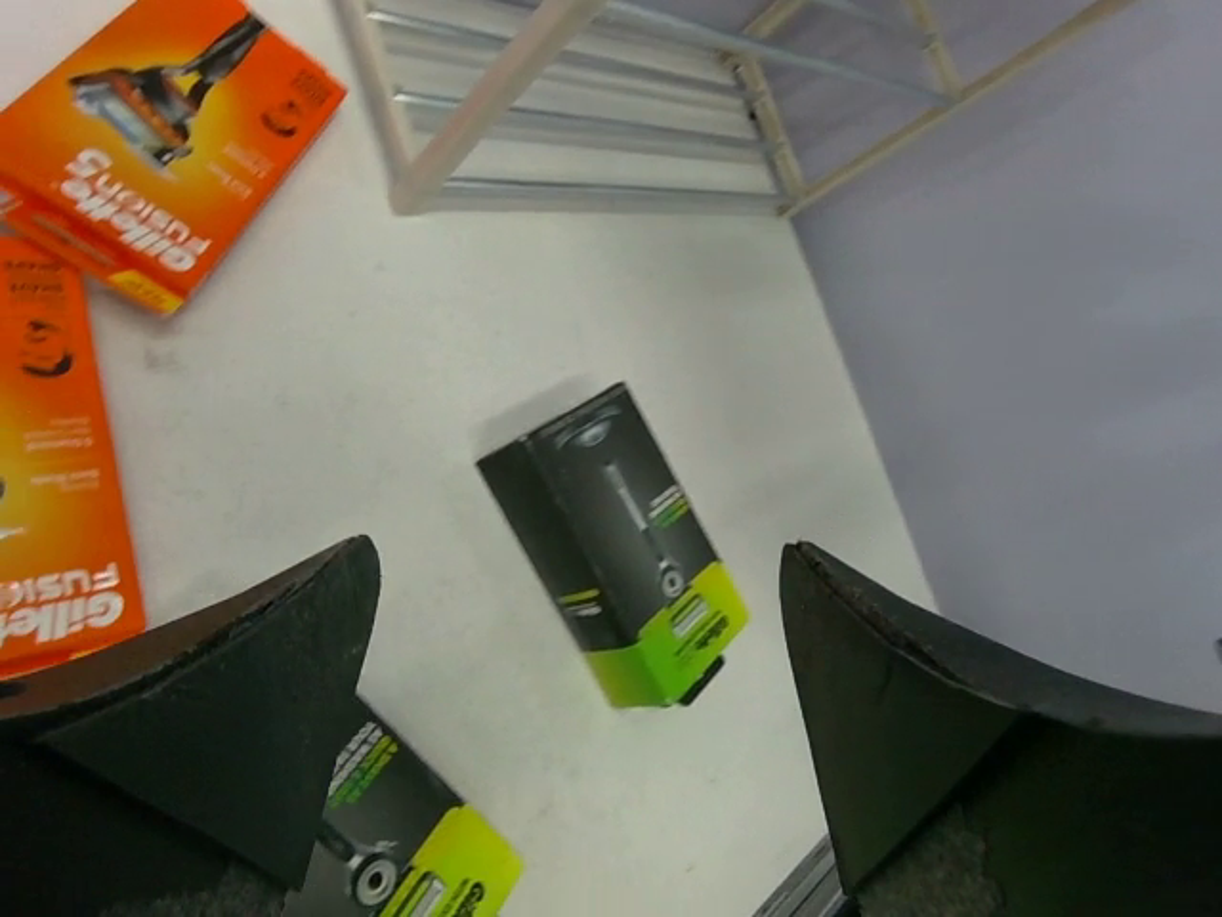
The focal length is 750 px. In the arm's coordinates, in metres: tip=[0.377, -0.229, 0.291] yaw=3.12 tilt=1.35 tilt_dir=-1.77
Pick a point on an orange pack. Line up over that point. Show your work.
Orange pack: at (142, 153)
Going straight down, the gripper lands at: (232, 677)
Error right in the image ~ -0.095 m
Error up in the image ~ 0.231 m
Image right, in the arm's axes = (cos(yaw), sin(yaw)) = (cos(3.12), sin(3.12)) = (-1.000, 0.022)
Image up, in the arm's axes = (-sin(yaw), cos(yaw)) = (-0.022, -1.000)
Move = error right * image right + error up * image up = -0.095 * (-1.000, 0.022) + 0.231 * (-0.022, -1.000) = (0.090, -0.233) m
Goal = tip + move = (0.377, -0.229) + (0.090, -0.233) = (0.467, -0.462) m
Distance to move = sqrt(0.090**2 + (-0.233)**2) = 0.250 m
Lined up to begin with (within 0.02 m)? 0.250 >= 0.02, so no
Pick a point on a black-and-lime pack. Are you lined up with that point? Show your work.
Black-and-lime pack: at (587, 491)
Going straight down, the gripper lands at: (232, 677)
Error right in the image ~ 0.160 m
Error up in the image ~ 0.115 m
Image right, in the arm's axes = (cos(yaw), sin(yaw)) = (cos(3.12), sin(3.12)) = (-1.000, 0.022)
Image up, in the arm's axes = (-sin(yaw), cos(yaw)) = (-0.022, -1.000)
Move = error right * image right + error up * image up = 0.160 * (-1.000, 0.022) + 0.115 * (-0.022, -1.000) = (-0.163, -0.111) m
Goal = tip + move = (0.377, -0.229) + (-0.163, -0.111) = (0.214, -0.340) m
Distance to move = sqrt((-0.163)**2 + (-0.111)**2) = 0.197 m
Lined up (within 0.02 m)? 0.197 >= 0.02, so no
